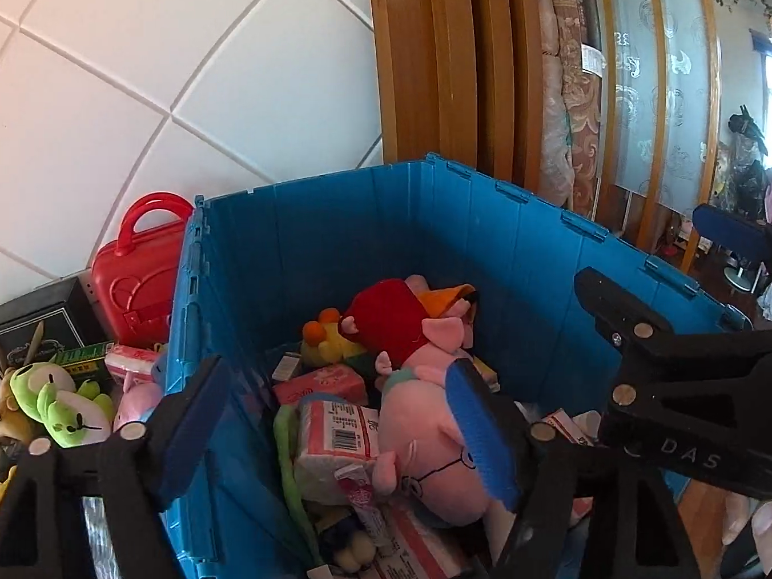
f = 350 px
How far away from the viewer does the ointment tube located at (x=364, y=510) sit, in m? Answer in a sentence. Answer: Seen from the camera, the ointment tube located at (x=364, y=510) lies at a depth of 0.222 metres.
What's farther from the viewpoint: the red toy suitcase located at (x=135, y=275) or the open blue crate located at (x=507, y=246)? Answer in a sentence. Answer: Comparing how far the red toy suitcase located at (x=135, y=275) and the open blue crate located at (x=507, y=246) are from the camera, the farther is the red toy suitcase.
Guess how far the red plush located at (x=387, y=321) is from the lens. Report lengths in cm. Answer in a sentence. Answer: The depth of the red plush located at (x=387, y=321) is 42.7 centimetres.
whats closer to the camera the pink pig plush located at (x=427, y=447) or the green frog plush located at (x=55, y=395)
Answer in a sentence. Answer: From the camera's viewpoint, the closer of the pink pig plush located at (x=427, y=447) and the green frog plush located at (x=55, y=395) is the pink pig plush.
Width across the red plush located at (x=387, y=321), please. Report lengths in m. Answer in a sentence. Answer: The physical width of the red plush located at (x=387, y=321) comes out to 0.094 metres.
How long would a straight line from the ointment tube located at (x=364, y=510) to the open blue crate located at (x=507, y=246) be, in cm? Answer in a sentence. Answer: Measured point to point, the ointment tube located at (x=364, y=510) and the open blue crate located at (x=507, y=246) are 35.3 centimetres apart.
